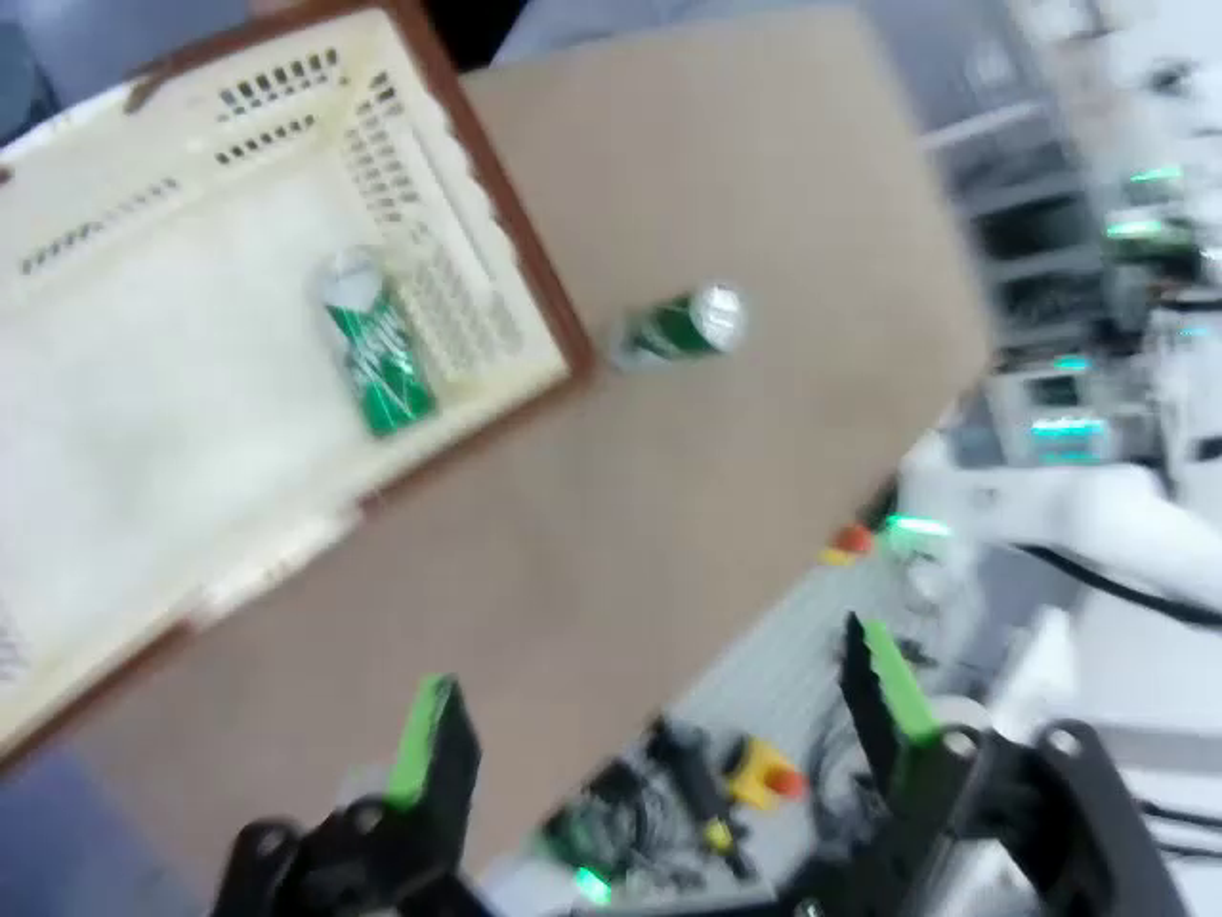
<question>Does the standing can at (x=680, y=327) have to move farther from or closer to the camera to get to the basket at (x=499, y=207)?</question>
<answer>Closer.</answer>
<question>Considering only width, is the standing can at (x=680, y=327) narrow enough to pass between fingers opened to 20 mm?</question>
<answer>Nope.</answer>
